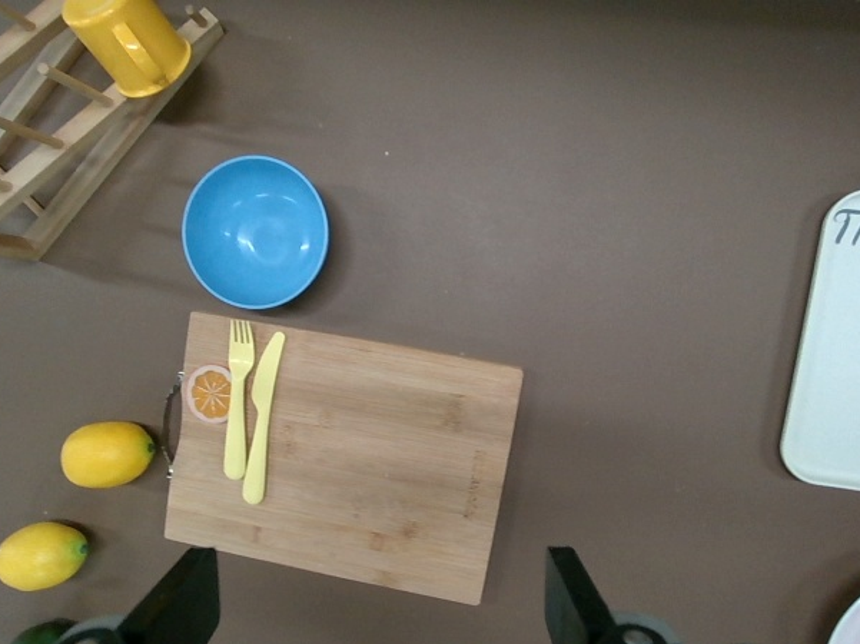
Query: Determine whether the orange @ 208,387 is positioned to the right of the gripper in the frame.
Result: No.
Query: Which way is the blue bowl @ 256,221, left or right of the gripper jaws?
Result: Aligning the TCP with the blue bowl @ 256,221 requires a shift to the left.
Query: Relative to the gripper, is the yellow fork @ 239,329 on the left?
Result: Yes.
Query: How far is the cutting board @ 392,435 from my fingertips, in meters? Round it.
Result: The straight-line distance between the gripper tips and the cutting board @ 392,435 is 0.37m.
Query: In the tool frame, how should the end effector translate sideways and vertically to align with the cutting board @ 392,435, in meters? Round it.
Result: To line the gripper up with the cutting board @ 392,435 in its own frame, it should move 0.02m left and 0.05m down.
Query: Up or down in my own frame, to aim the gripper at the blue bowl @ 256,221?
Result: In the gripper's frame, pointing straight at the blue bowl @ 256,221 requires the gripper to move up.
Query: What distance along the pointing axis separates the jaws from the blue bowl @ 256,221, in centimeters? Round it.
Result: The fingertips would come level with the blue bowl @ 256,221 after a forward move of 39cm.
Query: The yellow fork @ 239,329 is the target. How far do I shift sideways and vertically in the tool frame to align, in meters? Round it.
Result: Aligning the claw with the yellow fork @ 239,329 in the tool frame takes 0.16m left and 0.05m up.
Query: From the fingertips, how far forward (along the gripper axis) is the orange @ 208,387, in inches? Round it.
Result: Ignoring sideways offset, the orange @ 208,387 is ahead of the fingertips along the tool axis by 15in.
